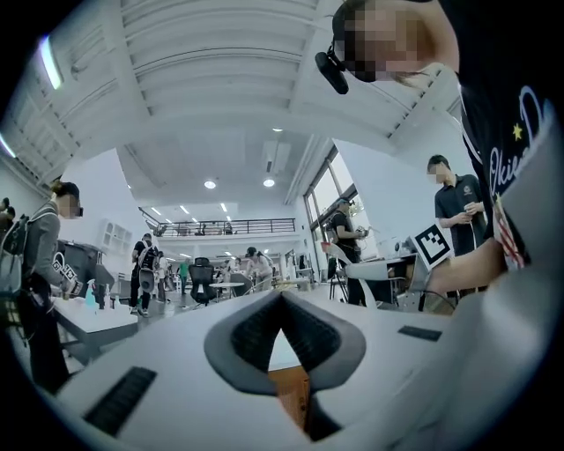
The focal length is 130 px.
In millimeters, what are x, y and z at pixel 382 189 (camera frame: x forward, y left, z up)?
(2177, -2014, 656)

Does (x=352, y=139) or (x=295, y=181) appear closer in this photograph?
(x=352, y=139)

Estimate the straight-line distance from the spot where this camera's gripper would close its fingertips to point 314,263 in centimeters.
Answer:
580.0

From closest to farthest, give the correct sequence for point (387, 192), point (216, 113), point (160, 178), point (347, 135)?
point (216, 113) < point (347, 135) < point (387, 192) < point (160, 178)

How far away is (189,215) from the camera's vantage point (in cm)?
751.4

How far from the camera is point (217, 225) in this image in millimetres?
6621

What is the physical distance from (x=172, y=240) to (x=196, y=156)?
3.988 metres

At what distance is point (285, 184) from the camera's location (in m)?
6.999

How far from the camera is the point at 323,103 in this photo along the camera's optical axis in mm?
1294

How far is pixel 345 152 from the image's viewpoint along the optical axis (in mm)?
3101

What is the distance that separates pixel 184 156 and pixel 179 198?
3061 millimetres

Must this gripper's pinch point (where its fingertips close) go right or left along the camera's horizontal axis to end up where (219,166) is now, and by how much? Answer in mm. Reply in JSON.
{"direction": "left", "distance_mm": 2737}

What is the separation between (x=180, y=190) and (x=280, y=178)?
556.1 centimetres

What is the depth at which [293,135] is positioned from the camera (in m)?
4.486

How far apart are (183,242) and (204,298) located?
469.5 centimetres

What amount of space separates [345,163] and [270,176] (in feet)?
13.233

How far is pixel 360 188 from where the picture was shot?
2748mm

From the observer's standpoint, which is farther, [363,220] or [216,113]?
[363,220]

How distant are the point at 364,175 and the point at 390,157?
756mm

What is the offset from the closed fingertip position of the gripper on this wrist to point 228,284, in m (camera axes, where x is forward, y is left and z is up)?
(1.512, 0.695, -0.777)

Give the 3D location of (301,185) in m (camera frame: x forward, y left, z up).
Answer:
(5.934, -1.007, 1.750)

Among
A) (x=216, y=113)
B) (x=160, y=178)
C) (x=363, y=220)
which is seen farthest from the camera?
(x=160, y=178)

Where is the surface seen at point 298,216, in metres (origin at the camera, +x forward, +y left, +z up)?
(6.440, -0.898, 0.346)

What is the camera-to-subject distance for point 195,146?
14.156 ft

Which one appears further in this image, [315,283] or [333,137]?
[315,283]

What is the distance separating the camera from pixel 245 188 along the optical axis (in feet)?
22.841

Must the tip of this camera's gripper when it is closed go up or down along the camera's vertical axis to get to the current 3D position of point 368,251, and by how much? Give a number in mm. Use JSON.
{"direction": "down", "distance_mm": 670}
